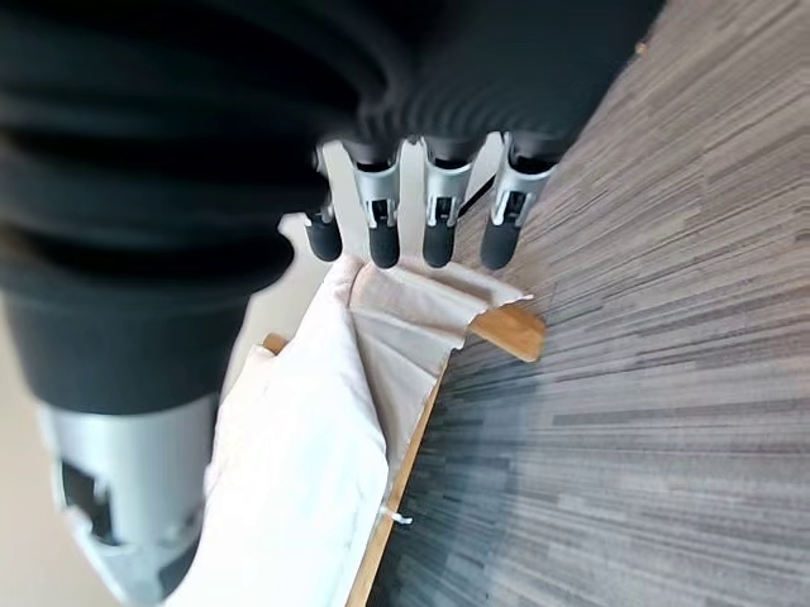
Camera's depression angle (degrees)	16°
